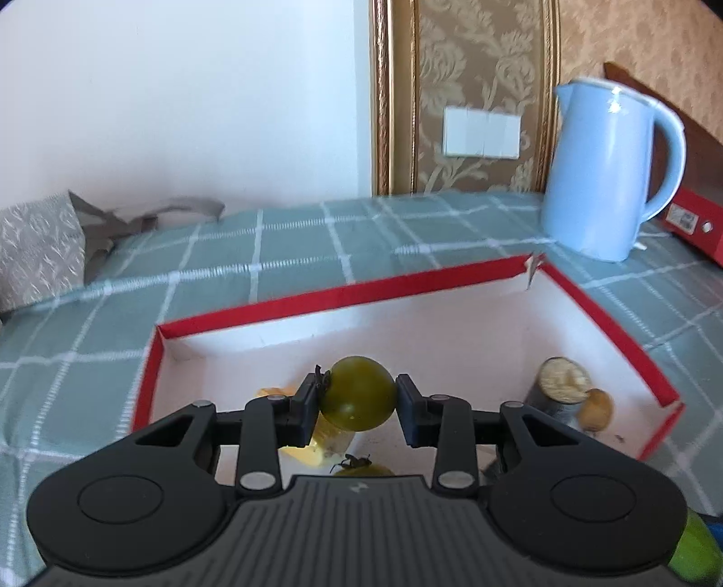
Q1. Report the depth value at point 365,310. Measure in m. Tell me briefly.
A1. In camera coordinates, point 365,310 has a depth of 0.249 metres.

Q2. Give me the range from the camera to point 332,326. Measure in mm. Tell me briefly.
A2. From the viewpoint of this photo, point 332,326 is 245 millimetres away.

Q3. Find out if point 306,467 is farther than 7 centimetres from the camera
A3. Yes

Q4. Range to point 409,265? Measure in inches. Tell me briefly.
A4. Point 409,265 sits 13.1 inches from the camera.

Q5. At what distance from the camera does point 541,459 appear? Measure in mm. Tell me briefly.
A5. The camera is separated from point 541,459 by 62 millimetres.

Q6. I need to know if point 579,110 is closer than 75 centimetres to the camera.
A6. Yes

